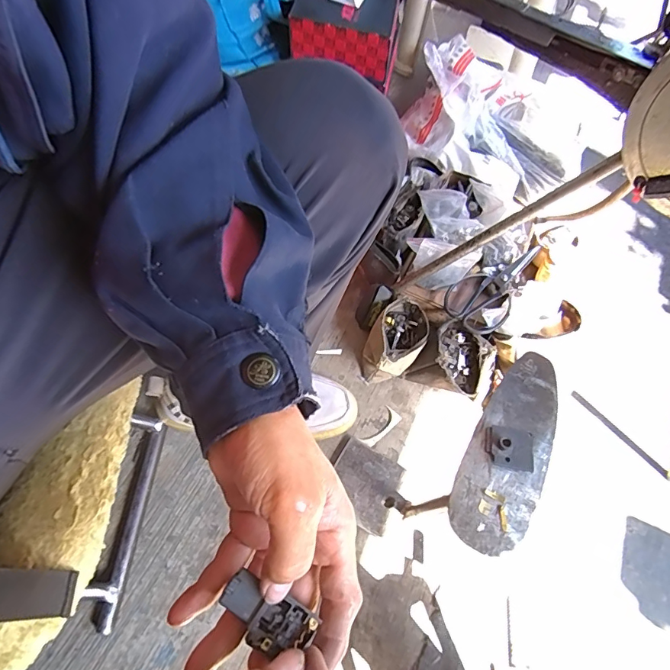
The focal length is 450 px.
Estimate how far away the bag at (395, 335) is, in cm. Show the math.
Edges: (418, 305), (367, 382)
Physical span parallel to the image plane ~ 14.2 cm
Span in the image = sqrt((418 - 367)**2 + (382 - 305)**2) = 92 px
Distance from the camera = focal length * physical span / span in the image = 450 * 14.2 / 92 = 69.5 cm
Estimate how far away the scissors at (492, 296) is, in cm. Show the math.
Edges: (532, 246), (489, 334)
Physical span parallel to the image plane ~ 15.1 cm
Span in the image = sqrt((532 - 489)**2 + (334 - 246)**2) = 98 px
Distance from the camera = focal length * physical span / span in the image = 450 * 15.1 / 98 = 69.3 cm
